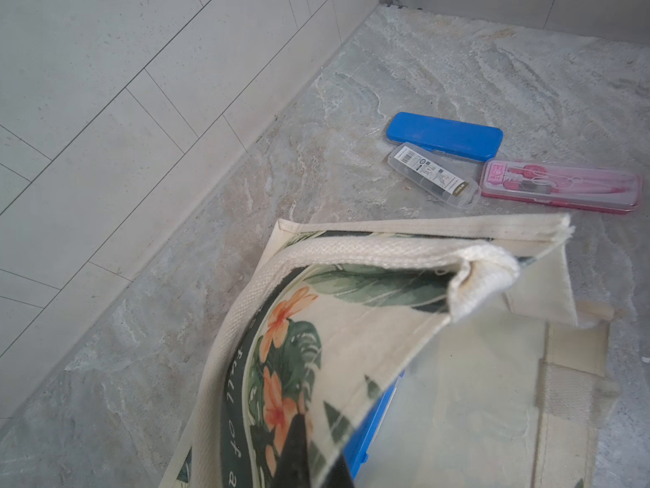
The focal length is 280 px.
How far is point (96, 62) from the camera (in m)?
0.36
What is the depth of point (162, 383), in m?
0.41
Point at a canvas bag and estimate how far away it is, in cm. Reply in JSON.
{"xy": [353, 291], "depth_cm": 10.4}
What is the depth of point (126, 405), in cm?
41.8
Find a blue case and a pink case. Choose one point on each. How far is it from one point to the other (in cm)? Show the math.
Blue case: pixel (471, 141), depth ≈ 40.0 cm
Pink case: pixel (605, 190), depth ≈ 32.5 cm
Difference in the image plane ≈ 14.0 cm
Depth difference = 40.0 − 32.5 = 7.5 cm
Distance = √(difference in the image plane² + depth difference²) = √(14.0² + 7.5²) = 15.9 cm
